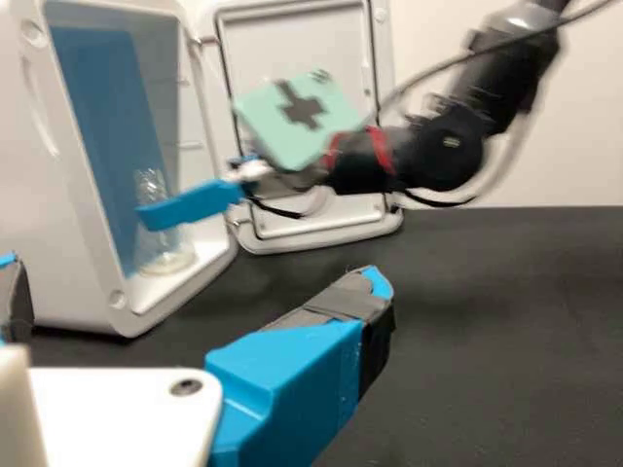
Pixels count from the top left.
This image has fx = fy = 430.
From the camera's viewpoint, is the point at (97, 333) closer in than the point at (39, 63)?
No.
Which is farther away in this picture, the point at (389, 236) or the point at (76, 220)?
The point at (389, 236).
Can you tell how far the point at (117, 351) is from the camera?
48.4 centimetres.
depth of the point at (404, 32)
73.6 centimetres.
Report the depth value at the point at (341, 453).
31.2 centimetres.
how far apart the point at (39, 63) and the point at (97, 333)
30.2 centimetres.
